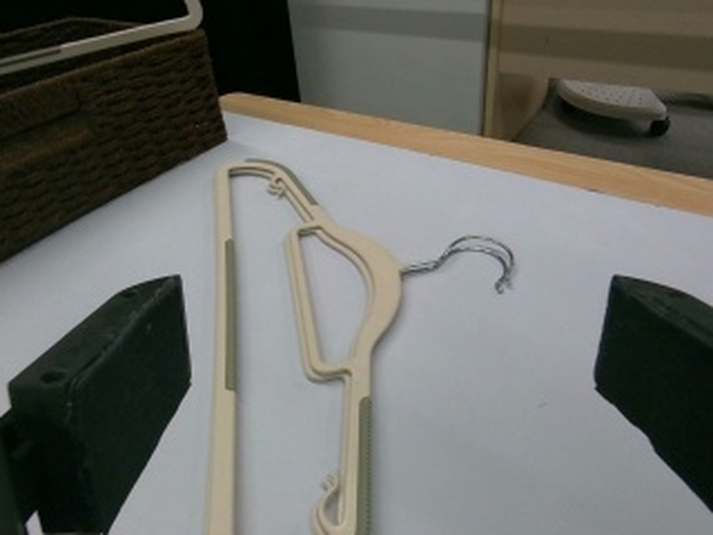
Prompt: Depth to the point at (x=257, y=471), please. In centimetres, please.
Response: About 24.3 centimetres

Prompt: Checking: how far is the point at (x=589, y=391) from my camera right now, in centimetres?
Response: About 26.2 centimetres

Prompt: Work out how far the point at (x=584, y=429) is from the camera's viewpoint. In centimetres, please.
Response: About 24.5 centimetres

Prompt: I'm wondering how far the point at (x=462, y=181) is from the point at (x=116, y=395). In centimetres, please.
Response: About 40.4 centimetres

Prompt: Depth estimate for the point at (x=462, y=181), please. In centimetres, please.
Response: About 44.0 centimetres

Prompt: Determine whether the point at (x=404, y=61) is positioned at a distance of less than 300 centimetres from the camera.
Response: Yes

